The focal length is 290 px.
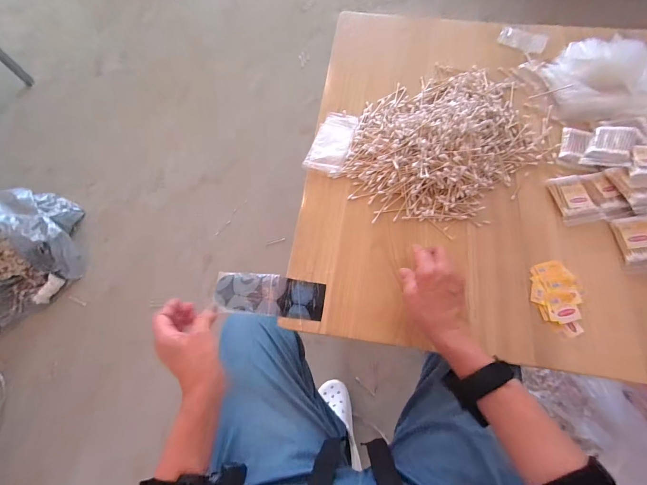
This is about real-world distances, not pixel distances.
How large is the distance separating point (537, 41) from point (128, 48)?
170.1cm

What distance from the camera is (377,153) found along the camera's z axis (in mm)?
537

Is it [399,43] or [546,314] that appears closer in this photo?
[546,314]

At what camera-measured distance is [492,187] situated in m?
0.531

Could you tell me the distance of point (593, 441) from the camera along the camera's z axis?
0.643 m

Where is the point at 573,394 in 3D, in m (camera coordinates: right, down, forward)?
(0.608, 0.370, 0.706)

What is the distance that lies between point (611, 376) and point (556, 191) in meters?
0.297

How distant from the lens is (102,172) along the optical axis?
113.7 centimetres

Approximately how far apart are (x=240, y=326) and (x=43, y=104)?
1489mm

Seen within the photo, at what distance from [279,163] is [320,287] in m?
0.788

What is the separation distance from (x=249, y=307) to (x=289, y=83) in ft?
3.937

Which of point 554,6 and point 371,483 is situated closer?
point 371,483

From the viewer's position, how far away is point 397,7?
1567 millimetres

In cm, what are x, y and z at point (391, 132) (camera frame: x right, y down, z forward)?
(12.7, -20.5, 54.2)

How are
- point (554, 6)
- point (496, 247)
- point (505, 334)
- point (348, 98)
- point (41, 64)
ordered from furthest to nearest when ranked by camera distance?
point (554, 6)
point (41, 64)
point (348, 98)
point (496, 247)
point (505, 334)

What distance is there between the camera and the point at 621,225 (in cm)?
47.8

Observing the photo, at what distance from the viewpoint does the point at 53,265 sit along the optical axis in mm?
1002

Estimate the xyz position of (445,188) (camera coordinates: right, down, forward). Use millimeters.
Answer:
(212, -95, 505)

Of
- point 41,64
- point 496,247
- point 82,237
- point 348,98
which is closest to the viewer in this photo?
point 496,247

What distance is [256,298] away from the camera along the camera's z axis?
18.14 inches

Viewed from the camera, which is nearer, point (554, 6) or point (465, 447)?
point (465, 447)

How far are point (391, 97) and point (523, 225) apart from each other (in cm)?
35.6

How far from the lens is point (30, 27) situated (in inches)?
54.13
